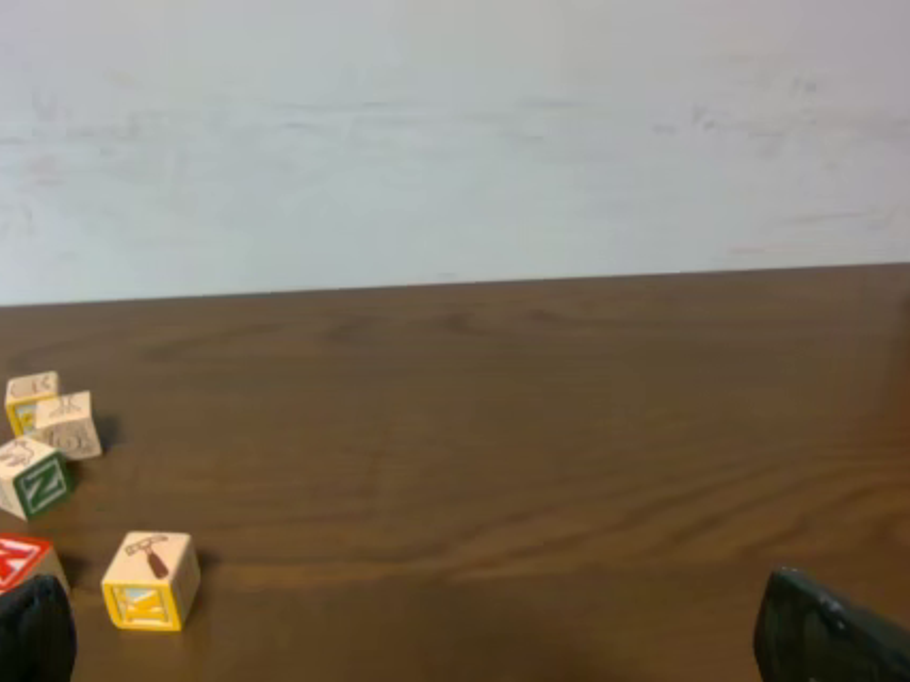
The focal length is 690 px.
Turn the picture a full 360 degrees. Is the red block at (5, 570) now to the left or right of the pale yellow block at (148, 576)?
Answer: left
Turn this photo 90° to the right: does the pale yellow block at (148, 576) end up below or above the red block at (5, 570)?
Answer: below
